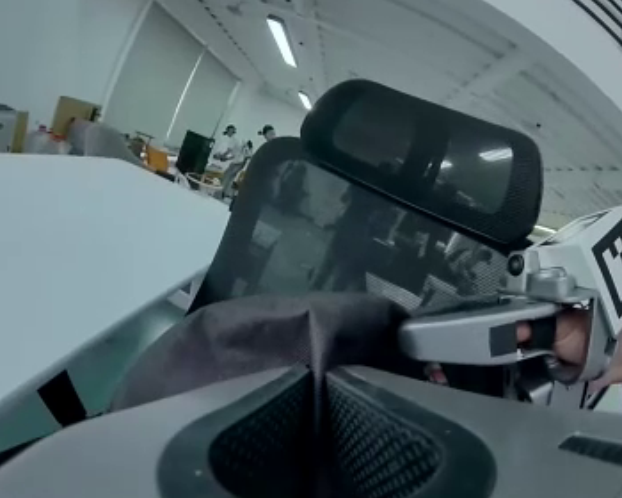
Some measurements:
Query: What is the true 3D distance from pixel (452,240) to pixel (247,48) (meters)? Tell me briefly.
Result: Measured point to point, pixel (452,240) and pixel (247,48) are 5.364 m apart.
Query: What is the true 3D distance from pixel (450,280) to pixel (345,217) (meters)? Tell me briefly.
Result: Measured point to point, pixel (450,280) and pixel (345,217) are 0.174 m apart.
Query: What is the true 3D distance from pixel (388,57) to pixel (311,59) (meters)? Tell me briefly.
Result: Measured point to point, pixel (388,57) and pixel (311,59) are 1.339 m apart.
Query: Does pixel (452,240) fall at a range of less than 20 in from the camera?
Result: Yes
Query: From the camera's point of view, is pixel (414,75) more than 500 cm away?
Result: No
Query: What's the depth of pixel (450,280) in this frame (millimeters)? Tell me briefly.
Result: Pixel (450,280) sits 334 mm from the camera.
